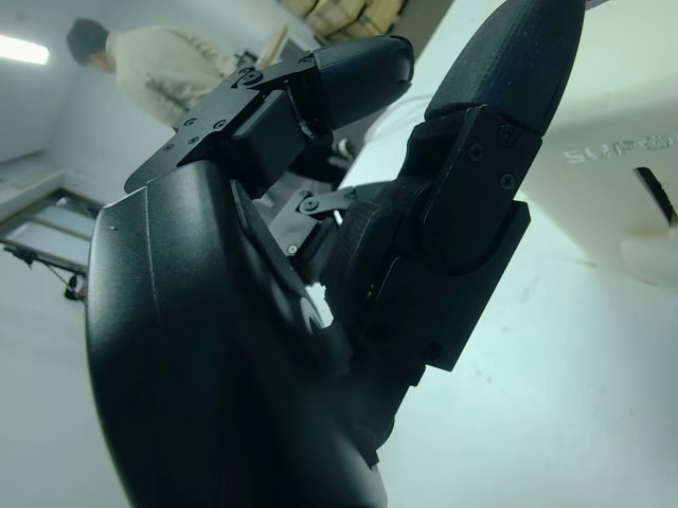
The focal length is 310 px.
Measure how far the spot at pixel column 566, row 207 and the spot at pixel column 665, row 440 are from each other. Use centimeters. 13 centimeters
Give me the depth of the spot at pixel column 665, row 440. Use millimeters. 151 millimeters
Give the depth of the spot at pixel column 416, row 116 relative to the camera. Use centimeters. 46 centimeters
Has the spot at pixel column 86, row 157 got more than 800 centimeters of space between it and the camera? no
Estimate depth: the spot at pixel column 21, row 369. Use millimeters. 1672 millimeters
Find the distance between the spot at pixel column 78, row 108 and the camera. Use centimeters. 320 centimeters
